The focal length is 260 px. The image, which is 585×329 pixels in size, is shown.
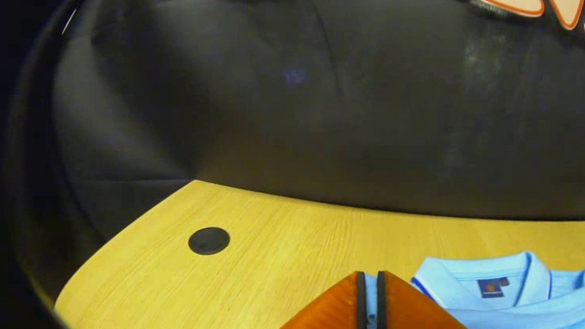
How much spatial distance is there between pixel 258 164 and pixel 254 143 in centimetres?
3.4

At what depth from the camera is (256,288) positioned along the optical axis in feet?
0.71

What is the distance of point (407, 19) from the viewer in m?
0.22

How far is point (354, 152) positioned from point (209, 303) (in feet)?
0.83

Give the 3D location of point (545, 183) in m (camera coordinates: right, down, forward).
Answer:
(0.350, 0.030, 0.222)

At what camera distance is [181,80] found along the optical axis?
34.4 centimetres

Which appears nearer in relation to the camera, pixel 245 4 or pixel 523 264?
pixel 523 264

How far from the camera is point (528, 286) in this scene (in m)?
0.14

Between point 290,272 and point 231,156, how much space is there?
0.21 meters

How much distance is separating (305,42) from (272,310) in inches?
12.45

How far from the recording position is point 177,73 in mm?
342

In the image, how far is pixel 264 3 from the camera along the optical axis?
0.872ft

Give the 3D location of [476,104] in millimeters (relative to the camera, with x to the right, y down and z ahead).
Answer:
(206, -84, 227)

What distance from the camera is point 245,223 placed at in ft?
1.06

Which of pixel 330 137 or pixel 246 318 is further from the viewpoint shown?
pixel 330 137

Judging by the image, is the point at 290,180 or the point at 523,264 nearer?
the point at 523,264

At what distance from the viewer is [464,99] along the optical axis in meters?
0.23

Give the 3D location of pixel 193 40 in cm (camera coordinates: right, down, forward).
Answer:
(-16.5, -20.0, 31.5)

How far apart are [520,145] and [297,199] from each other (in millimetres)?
329

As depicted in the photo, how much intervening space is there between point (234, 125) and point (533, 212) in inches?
18.55

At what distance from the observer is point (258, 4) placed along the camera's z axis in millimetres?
268
